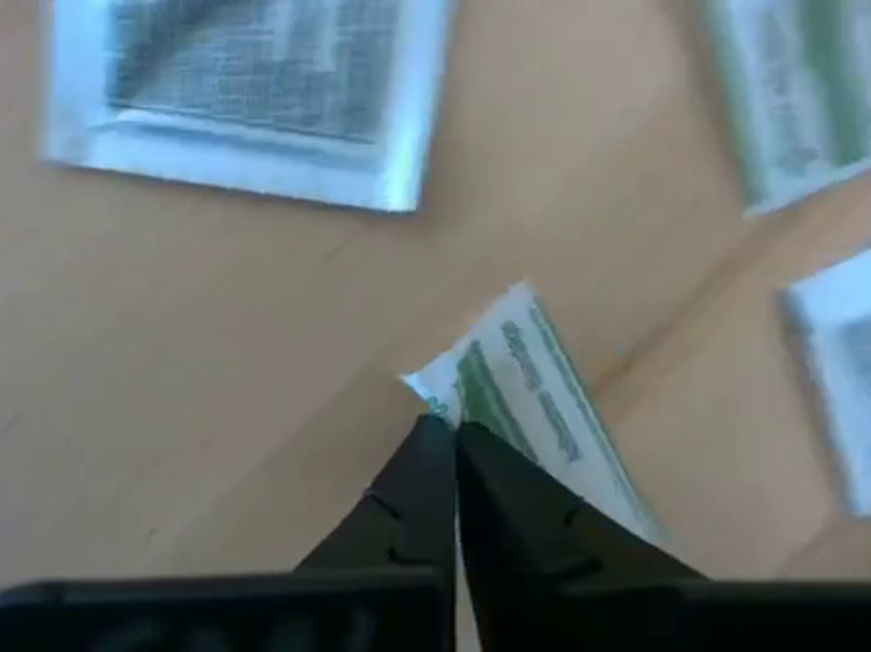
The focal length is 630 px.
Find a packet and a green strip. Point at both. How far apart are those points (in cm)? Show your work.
Packet: pixel (235, 84), depth: about 9.3 cm
Green strip: pixel (487, 408), depth: about 10.8 cm
Gap across the image: about 6.3 cm
Depth gap = 10.8 - 9.3 = 1.5 cm
Straight-line distance = sqrt(gap across the image^2 + depth gap^2) = sqrt(6.3^2 + 1.5^2) = 6.5 cm
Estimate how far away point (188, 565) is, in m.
0.108
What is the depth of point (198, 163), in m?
0.095
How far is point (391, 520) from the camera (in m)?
0.070
